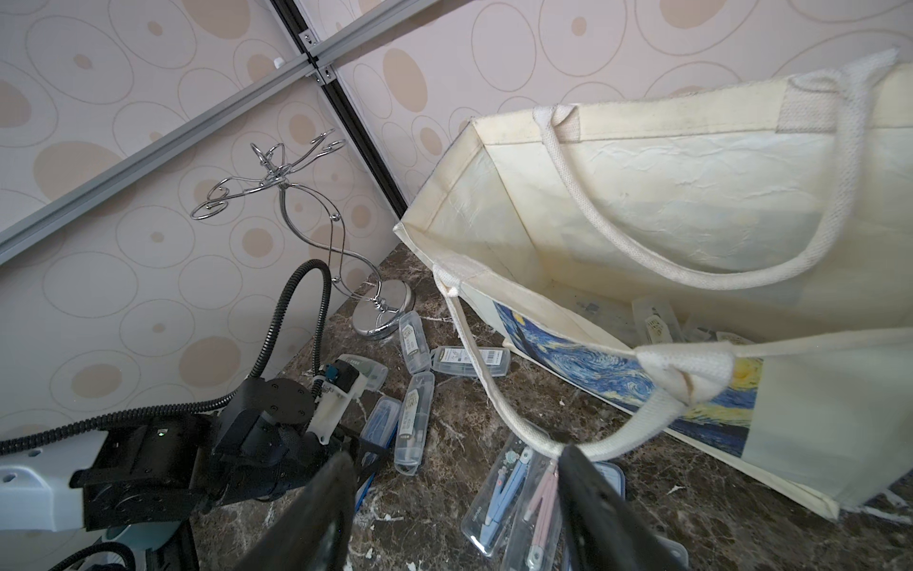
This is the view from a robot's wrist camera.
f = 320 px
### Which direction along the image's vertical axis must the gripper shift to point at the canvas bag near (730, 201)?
up

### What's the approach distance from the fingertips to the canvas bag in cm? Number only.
18.8

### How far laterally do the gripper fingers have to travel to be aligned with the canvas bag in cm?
right by 21.3

